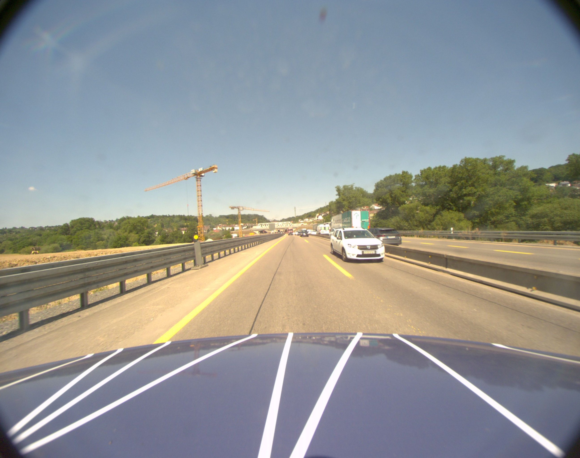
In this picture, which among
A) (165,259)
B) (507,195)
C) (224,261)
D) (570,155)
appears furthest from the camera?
(570,155)

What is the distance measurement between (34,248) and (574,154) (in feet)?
434

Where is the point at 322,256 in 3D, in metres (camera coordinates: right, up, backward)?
(1.76, -1.42, -11.59)

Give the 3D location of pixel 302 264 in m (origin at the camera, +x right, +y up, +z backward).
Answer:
(0.49, -1.49, -9.04)

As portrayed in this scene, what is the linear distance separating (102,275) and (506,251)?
17.8m

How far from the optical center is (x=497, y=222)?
73674 mm

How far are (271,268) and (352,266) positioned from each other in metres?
3.40

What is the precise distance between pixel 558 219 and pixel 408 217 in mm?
34579

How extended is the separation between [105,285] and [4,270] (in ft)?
27.8

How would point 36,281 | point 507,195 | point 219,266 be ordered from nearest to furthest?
point 36,281, point 219,266, point 507,195

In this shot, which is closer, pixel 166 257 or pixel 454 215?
pixel 166 257

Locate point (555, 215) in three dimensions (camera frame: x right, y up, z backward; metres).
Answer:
(69.27, 4.03, -53.38)

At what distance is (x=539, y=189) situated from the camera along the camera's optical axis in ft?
223

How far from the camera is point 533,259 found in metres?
8.41

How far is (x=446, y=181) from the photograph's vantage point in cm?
7126

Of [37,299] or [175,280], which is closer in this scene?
[37,299]

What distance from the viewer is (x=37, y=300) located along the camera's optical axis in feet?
12.0

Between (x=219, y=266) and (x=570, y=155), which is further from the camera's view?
(x=570, y=155)

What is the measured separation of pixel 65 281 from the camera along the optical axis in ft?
13.6

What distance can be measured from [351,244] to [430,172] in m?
85.5

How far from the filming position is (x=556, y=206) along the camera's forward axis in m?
54.3

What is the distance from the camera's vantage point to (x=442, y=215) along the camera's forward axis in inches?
3095

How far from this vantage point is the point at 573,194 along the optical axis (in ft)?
205
